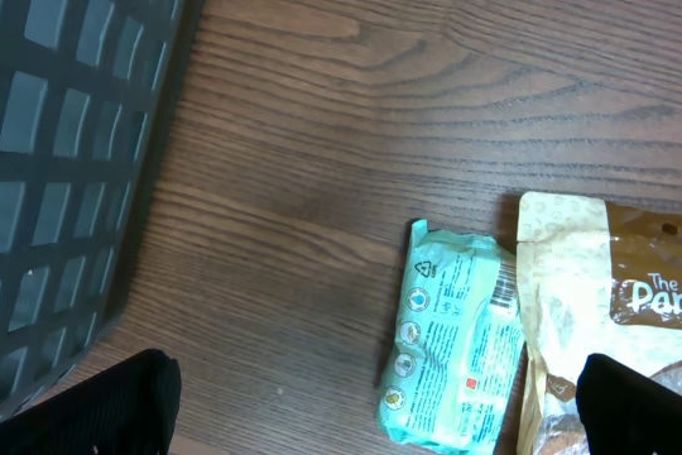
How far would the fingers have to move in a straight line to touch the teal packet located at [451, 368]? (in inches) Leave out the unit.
5.7

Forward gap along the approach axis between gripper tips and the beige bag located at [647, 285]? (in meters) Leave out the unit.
0.096

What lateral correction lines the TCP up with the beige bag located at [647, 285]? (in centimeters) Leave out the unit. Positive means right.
+13.4

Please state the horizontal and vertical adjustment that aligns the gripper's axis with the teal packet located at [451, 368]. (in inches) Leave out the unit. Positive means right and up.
+1.7, -3.8

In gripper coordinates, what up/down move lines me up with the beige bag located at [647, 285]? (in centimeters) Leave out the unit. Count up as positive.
-4.0

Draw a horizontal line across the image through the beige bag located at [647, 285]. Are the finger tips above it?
no

